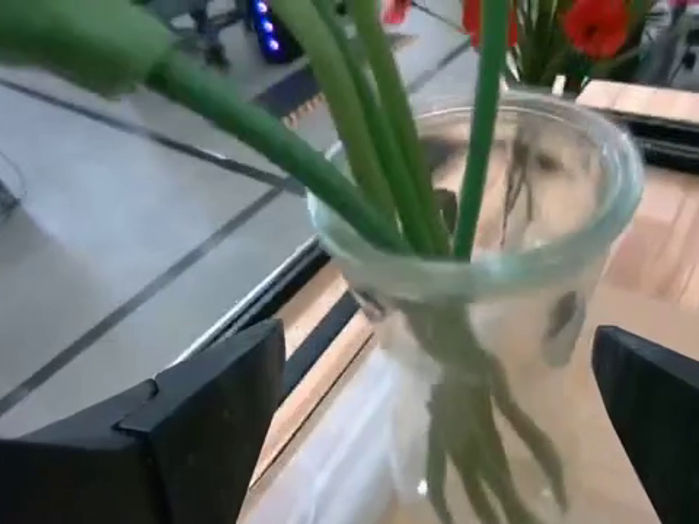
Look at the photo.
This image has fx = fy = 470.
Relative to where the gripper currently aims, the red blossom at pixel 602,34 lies 9.2 cm right and 8.6 cm up.
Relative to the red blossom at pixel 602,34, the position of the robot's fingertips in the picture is lower.
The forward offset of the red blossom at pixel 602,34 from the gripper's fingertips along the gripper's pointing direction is 17.3 cm.
